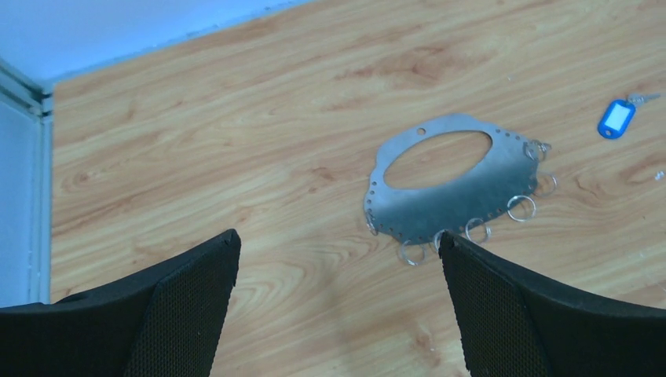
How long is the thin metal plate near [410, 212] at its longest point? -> about 17.0 centimeters
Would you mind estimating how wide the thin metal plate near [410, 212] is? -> about 11.1 centimeters
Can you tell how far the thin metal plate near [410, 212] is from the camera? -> about 31.7 centimeters
